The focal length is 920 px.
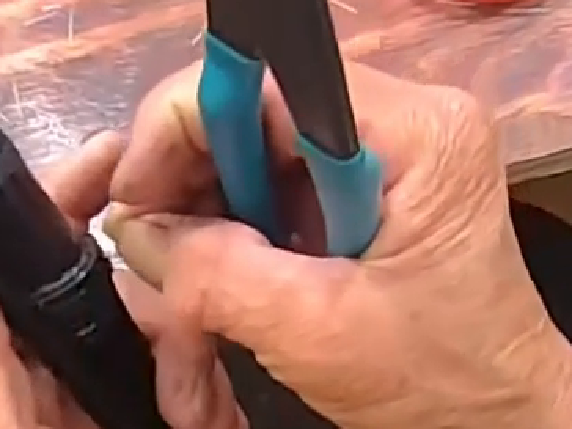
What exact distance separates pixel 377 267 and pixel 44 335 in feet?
0.273

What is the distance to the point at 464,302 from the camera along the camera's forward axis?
18.8 cm

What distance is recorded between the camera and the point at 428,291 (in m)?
0.187

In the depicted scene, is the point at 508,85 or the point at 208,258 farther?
the point at 508,85

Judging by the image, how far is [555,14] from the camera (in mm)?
374

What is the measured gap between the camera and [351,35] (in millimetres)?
382

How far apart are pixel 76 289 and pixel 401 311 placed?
80 millimetres

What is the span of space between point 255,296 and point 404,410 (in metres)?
0.039

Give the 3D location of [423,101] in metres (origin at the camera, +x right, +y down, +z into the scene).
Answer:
(0.029, -0.024, 0.192)

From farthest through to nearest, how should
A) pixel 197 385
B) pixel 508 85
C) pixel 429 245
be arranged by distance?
pixel 508 85
pixel 197 385
pixel 429 245

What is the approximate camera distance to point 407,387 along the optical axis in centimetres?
18.8

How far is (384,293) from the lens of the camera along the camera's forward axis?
0.186 m

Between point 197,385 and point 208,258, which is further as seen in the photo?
point 197,385

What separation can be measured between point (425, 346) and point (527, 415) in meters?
0.030

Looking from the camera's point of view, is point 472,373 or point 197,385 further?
point 197,385

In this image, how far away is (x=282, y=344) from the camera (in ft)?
0.616

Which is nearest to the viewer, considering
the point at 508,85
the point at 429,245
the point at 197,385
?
the point at 429,245

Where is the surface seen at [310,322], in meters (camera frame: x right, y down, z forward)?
(0.005, 0.022, 0.185)

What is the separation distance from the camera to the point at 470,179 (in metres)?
0.190

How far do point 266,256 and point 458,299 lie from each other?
4.1cm

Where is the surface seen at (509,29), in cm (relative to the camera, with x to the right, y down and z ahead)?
(9.2, -7.6, 37.4)

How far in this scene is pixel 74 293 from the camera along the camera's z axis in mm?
222

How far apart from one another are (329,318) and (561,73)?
21.8 cm
